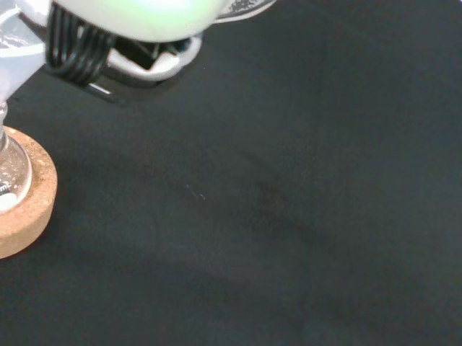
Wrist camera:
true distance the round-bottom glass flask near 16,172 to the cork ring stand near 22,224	3.0 cm.
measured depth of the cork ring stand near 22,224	25.1 cm.
